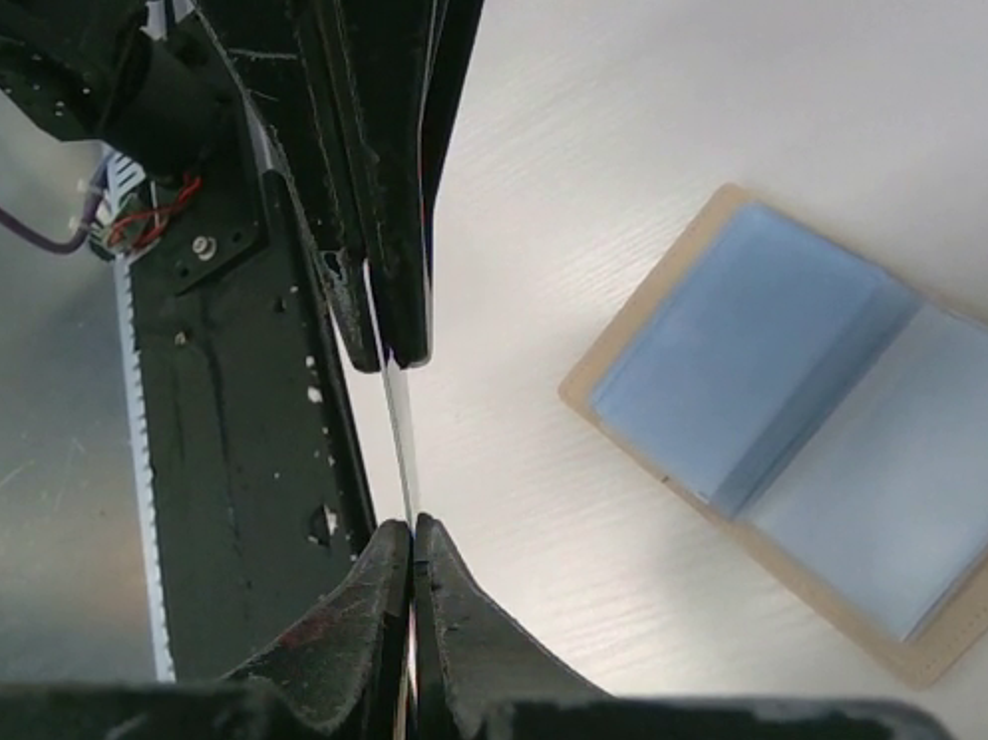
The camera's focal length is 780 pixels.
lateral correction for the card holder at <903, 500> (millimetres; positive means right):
+153
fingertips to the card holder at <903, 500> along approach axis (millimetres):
60
